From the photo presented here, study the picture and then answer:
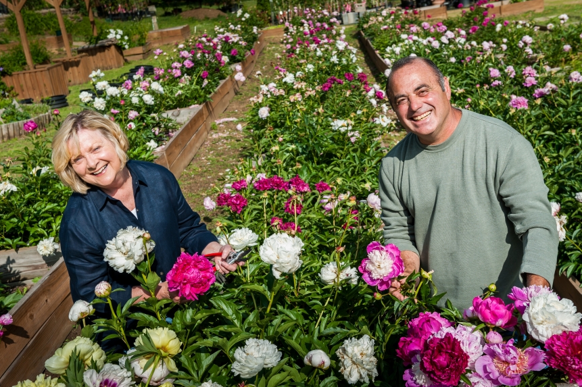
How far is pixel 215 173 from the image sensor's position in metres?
5.77

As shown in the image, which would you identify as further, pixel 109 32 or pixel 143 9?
pixel 143 9

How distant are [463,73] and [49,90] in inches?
378

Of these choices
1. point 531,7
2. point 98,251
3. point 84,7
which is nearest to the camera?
point 98,251

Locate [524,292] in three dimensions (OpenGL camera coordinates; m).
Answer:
(0.55, -0.23, -1.18)

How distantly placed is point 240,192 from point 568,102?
10.7 ft

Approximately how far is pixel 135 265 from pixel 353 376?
703 millimetres

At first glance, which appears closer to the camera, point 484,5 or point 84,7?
point 484,5

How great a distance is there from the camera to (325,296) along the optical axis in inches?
77.6

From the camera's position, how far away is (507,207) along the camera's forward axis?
1.80 meters

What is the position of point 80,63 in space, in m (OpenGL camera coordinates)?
(-5.85, 3.60, -13.86)

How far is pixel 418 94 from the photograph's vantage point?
1838 millimetres

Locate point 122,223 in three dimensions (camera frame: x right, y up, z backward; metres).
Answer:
(-0.74, -0.13, -2.19)

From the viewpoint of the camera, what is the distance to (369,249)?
1483mm

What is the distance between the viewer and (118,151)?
221 centimetres

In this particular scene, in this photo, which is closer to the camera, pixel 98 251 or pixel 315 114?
pixel 98 251

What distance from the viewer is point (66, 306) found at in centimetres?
342

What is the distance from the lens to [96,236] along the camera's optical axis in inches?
82.2

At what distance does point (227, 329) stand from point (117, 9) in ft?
101

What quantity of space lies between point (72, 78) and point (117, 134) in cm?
1301

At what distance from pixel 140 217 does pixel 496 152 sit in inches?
59.0

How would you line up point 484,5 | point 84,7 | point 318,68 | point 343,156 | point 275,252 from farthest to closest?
point 84,7 → point 484,5 → point 318,68 → point 343,156 → point 275,252

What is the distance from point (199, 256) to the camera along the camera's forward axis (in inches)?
58.0
